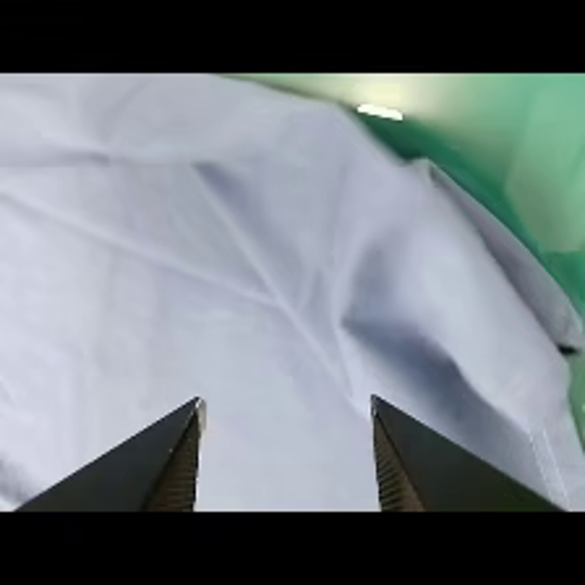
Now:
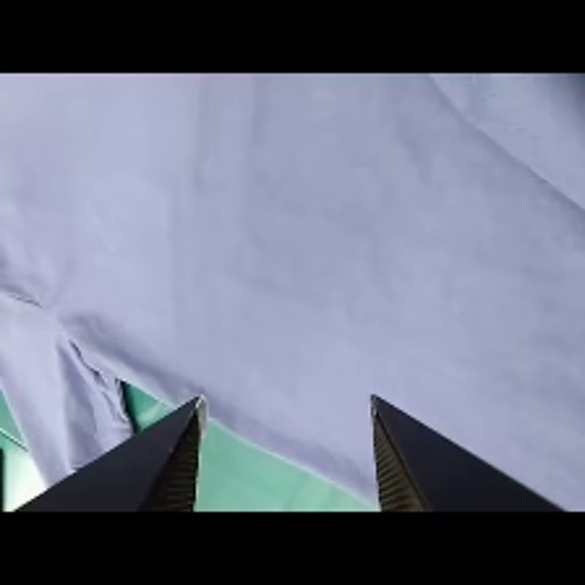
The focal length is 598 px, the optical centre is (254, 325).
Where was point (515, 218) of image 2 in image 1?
hidden
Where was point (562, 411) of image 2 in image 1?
out of view
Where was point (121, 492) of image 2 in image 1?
on the gripper
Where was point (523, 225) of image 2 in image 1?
hidden
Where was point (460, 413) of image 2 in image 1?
out of view
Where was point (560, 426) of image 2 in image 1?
out of view
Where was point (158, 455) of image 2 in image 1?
on the gripper
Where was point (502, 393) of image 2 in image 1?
out of view
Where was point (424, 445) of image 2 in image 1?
on the gripper
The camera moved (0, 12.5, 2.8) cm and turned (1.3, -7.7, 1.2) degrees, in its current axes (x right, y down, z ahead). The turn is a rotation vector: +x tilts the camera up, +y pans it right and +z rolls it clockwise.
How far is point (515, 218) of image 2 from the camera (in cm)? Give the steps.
Same point in image 1: hidden, so can't triangulate
Estimated depth ≈ 27.7 cm
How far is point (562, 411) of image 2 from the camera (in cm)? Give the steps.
Same point in image 1: out of view, so can't triangulate
Estimated depth ≈ 28.7 cm
